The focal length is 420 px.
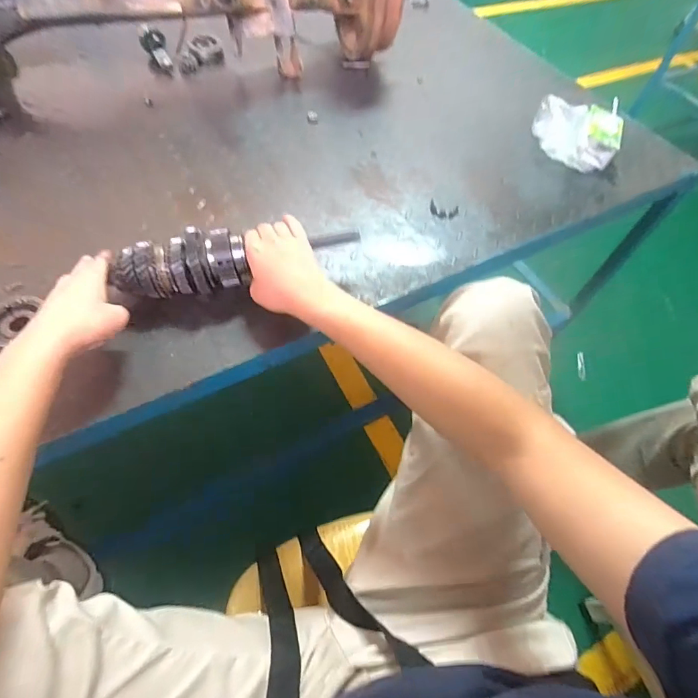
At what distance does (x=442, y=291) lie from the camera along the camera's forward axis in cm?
57.1

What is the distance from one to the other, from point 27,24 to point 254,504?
87.1 centimetres

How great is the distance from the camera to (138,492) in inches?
31.23

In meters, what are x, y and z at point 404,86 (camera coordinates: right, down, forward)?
(0.110, -0.521, 0.830)

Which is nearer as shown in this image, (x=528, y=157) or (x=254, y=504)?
(x=528, y=157)

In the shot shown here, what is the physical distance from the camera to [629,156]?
0.744 m

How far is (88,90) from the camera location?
2.546 feet

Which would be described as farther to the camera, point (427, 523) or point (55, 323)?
point (427, 523)

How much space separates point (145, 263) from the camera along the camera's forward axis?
483mm

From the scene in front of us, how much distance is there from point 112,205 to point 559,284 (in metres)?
0.993

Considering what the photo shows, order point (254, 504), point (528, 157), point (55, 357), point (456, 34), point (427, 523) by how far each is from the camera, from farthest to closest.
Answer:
point (456, 34) → point (254, 504) → point (528, 157) → point (427, 523) → point (55, 357)

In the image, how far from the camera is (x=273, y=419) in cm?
84.6

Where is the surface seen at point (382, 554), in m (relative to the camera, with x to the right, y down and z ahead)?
(0.038, 0.236, 0.481)

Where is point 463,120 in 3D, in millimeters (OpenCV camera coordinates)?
(213, -425, 775)

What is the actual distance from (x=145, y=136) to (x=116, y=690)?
0.745 m

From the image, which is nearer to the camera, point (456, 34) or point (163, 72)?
point (163, 72)

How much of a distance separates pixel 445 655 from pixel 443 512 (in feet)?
0.416

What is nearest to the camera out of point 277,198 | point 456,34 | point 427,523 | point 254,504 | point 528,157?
point 427,523

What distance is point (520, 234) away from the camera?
634mm

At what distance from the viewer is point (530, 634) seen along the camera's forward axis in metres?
0.435

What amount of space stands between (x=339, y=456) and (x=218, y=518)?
26.0 cm

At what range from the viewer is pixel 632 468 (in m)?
0.819

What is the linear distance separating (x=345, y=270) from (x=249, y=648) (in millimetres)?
450
